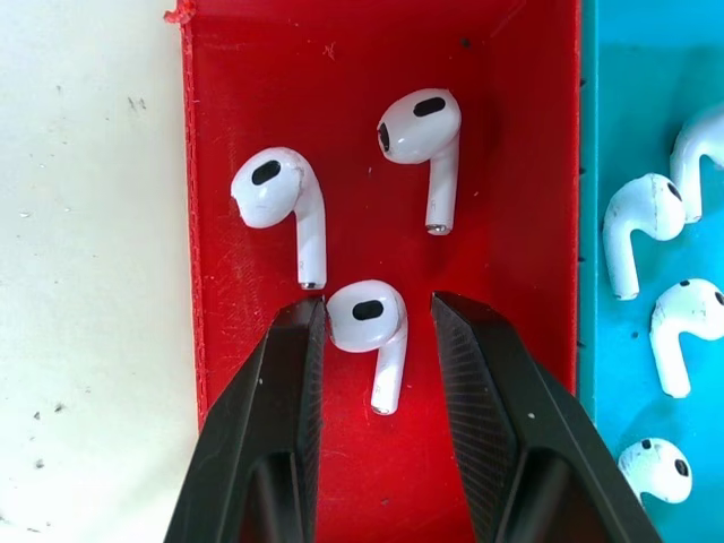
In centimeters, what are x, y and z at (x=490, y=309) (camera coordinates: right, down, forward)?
(2.5, 0.7, 8.3)

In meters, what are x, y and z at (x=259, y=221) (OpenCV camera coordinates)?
(-0.022, -0.011, 0.102)

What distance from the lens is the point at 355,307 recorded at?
0.349 ft

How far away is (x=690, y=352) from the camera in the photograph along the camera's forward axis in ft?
0.428

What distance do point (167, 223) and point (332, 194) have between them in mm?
41

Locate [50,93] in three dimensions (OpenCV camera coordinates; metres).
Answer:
(-0.072, -0.042, 0.105)

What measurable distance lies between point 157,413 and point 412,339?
6.8 cm

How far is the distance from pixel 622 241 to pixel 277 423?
0.102 m

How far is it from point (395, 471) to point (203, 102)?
10.6cm

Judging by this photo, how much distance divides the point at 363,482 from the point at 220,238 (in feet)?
0.243

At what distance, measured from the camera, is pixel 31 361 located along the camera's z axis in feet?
0.355

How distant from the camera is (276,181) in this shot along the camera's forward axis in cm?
9.8

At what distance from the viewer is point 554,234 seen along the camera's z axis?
9.5cm

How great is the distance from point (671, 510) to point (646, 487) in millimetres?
23

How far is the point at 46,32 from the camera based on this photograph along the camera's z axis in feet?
0.340

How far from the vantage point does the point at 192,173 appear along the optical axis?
109 mm

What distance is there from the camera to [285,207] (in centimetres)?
10.2

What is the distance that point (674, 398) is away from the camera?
0.130 meters
